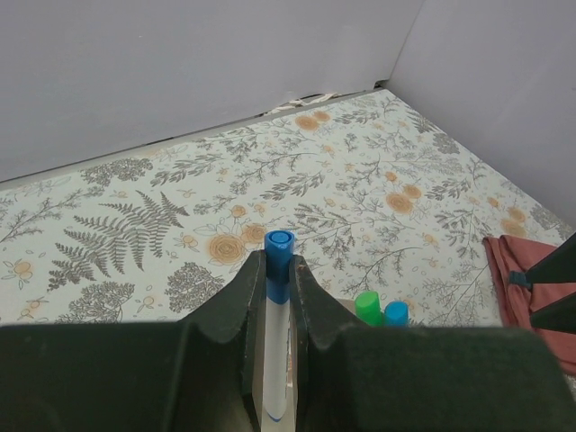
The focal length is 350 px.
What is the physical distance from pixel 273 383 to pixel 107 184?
1.083 ft

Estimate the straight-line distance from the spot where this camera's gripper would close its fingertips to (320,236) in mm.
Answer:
288

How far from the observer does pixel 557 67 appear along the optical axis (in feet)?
1.767

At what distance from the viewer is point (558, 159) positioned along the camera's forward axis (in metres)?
0.573

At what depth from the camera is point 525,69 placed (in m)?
0.569

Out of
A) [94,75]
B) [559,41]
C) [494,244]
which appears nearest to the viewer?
[94,75]

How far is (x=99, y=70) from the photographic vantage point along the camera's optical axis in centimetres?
39.4

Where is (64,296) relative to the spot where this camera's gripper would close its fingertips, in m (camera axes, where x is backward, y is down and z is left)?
(-0.170, 0.053, 0.196)

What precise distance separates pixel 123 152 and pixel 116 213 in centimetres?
10.9

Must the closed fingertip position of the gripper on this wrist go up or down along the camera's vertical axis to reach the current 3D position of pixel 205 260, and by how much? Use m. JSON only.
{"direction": "down", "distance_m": 0.026}

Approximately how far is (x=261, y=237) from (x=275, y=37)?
30.8cm

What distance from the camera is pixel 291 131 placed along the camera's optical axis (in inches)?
21.98

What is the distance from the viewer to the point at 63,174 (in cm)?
41.0

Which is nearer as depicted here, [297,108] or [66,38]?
[66,38]

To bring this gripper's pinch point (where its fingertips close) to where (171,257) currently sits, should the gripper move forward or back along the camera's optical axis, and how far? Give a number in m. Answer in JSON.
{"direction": "forward", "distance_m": 0.219}

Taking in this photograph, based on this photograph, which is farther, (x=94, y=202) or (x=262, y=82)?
(x=262, y=82)

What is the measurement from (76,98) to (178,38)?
0.139 m

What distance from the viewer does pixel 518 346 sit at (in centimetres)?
3.2

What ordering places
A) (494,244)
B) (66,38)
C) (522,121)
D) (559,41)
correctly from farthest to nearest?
(522,121) → (559,41) → (494,244) → (66,38)

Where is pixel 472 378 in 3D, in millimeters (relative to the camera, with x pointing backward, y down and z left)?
(-31, 14, -17)

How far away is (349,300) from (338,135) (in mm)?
303

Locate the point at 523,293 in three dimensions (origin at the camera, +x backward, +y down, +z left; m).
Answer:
(-0.407, 0.087, -0.283)

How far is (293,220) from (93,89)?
11.04 inches

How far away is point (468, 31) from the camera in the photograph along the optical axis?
615mm

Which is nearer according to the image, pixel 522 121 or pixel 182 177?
pixel 182 177

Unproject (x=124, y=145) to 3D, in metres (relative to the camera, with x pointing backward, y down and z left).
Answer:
(-0.476, -0.100, 0.212)

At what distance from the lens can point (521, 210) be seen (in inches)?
21.91
